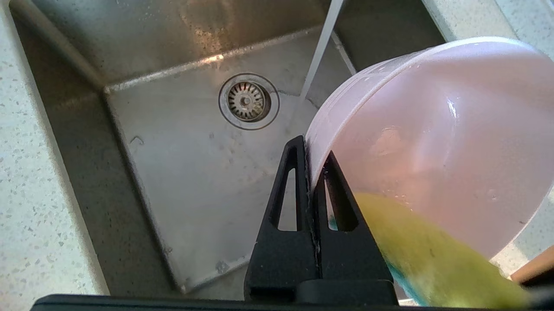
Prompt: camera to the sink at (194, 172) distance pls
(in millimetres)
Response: 491 mm

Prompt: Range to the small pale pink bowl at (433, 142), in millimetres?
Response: 169 mm

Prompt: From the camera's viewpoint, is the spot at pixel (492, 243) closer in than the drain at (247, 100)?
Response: Yes

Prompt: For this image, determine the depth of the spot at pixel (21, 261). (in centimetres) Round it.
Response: 22 cm

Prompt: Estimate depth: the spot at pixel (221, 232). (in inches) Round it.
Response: 18 in

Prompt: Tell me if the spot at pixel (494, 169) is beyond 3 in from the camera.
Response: Yes

